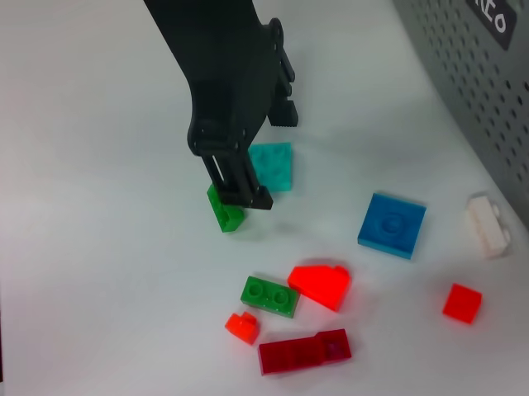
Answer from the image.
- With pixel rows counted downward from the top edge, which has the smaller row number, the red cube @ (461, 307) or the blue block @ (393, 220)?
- The blue block.
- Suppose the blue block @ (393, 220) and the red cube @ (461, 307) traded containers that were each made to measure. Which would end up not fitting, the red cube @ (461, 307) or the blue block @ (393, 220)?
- The blue block.
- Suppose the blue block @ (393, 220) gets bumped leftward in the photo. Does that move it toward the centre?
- Yes.
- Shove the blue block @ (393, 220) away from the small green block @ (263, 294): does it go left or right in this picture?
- Right.
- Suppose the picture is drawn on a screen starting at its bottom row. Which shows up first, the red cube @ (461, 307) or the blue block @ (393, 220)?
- The red cube.
